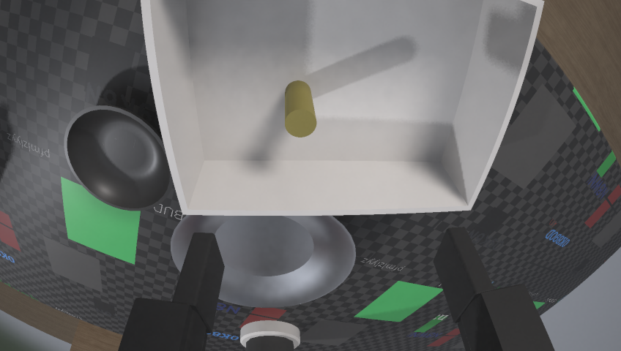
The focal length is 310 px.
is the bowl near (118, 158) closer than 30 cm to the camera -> Yep.
